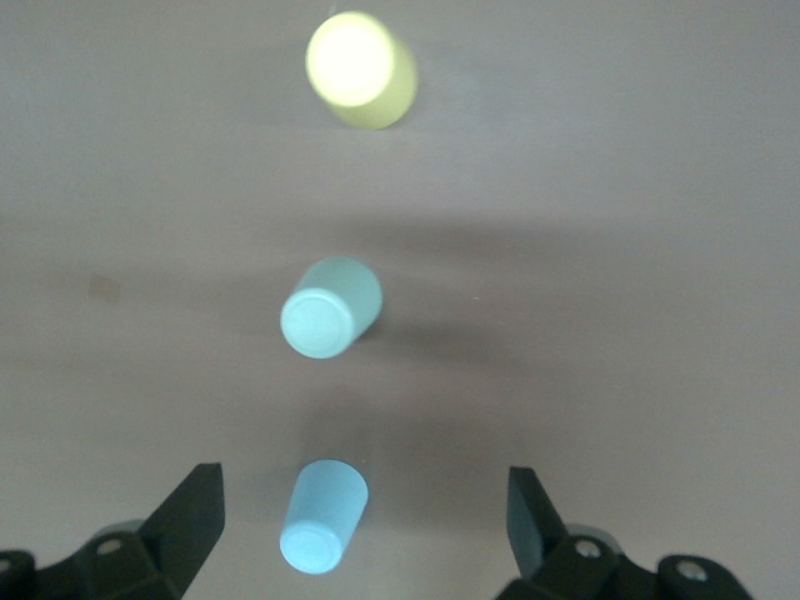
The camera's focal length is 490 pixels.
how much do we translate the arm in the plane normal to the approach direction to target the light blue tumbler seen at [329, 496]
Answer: left 0.056 meters, then down 0.155 meters
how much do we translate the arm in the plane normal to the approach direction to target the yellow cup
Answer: left 0.016 meters, then up 0.192 meters
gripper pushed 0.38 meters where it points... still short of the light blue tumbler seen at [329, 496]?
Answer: no
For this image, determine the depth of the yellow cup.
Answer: 0.309 meters
